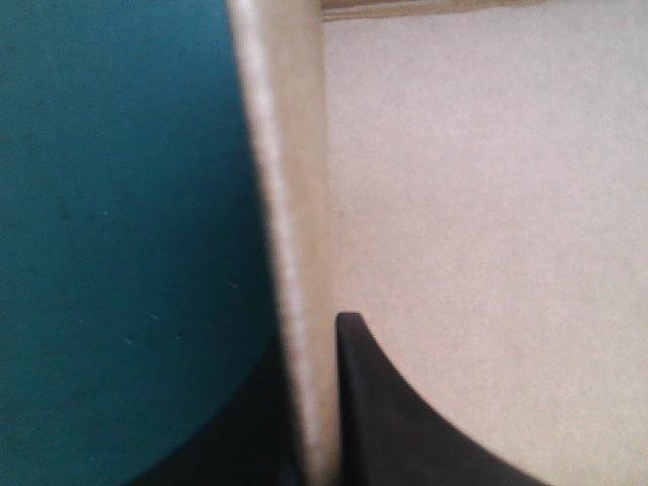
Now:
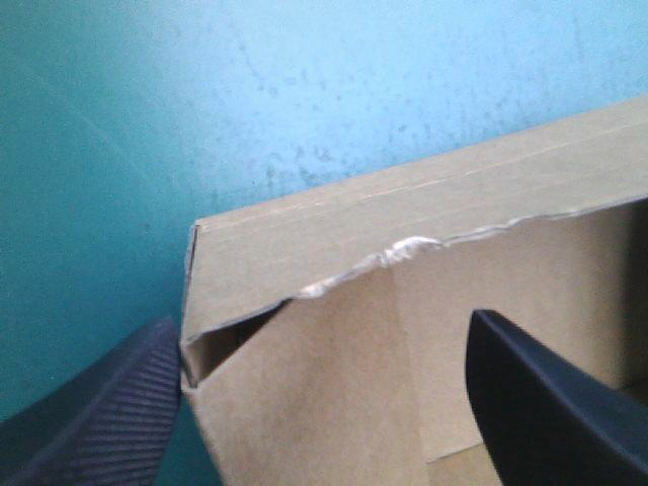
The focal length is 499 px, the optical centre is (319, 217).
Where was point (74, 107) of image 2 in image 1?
out of view
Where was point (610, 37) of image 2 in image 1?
out of view
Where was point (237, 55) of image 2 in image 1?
out of view
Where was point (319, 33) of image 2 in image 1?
out of view
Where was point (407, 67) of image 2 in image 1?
out of view
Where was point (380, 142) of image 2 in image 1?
out of view
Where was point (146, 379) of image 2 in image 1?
on the gripper
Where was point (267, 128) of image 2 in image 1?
out of view
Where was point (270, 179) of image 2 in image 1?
out of view
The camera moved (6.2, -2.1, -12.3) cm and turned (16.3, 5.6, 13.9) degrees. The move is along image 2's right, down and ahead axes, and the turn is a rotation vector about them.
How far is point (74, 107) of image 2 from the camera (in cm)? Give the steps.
Match in image 1: out of view, so can't triangulate
Estimated depth ≈ 26.3 cm
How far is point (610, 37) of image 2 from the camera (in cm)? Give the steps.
Match in image 1: out of view, so can't triangulate
Estimated depth ≈ 31.3 cm
